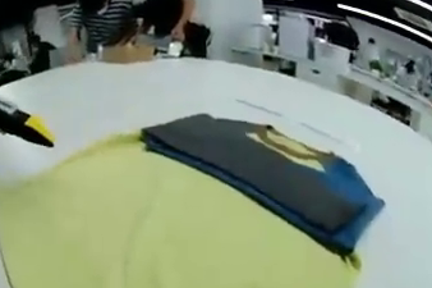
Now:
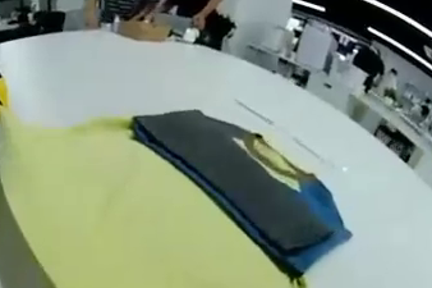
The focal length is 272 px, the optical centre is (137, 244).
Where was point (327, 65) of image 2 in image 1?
[311, 52]
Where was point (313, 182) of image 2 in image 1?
[335, 160]
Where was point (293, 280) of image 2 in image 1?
[345, 258]
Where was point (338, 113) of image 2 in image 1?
[334, 94]
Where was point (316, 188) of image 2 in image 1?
[339, 165]
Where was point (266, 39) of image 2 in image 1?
[246, 39]
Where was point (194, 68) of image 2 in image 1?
[188, 78]
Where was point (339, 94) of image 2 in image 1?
[328, 77]
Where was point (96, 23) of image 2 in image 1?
[80, 56]
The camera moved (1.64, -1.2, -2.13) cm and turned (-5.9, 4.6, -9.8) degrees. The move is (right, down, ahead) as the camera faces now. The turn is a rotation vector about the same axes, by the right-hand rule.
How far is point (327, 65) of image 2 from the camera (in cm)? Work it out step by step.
Match in image 1: (311, 52)
Lens distortion: too large to triangulate
Depth ≈ 154.2 cm
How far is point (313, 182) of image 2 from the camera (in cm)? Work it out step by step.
Match in image 1: (335, 160)
Lens distortion: too large to triangulate
Depth ≈ 33.4 cm
